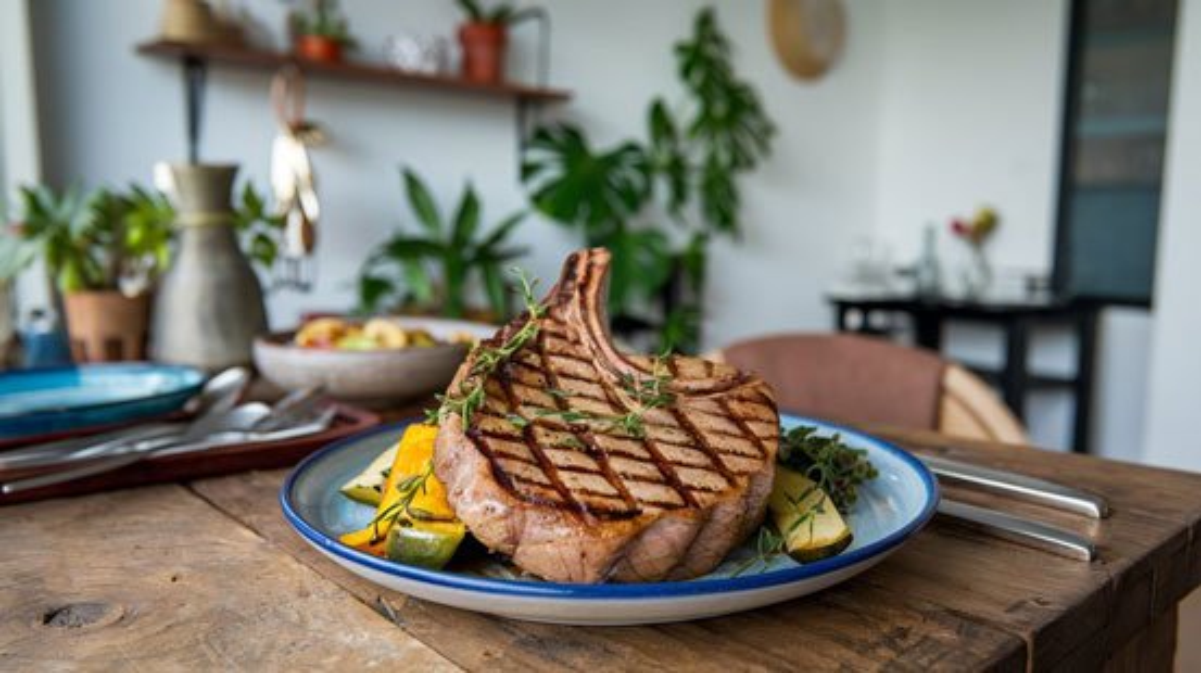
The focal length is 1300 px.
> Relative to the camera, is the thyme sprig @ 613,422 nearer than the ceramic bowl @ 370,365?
yes
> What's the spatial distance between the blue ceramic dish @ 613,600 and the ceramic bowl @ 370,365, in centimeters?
45.0
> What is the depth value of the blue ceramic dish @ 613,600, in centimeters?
52.3
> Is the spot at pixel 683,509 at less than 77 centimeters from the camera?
yes
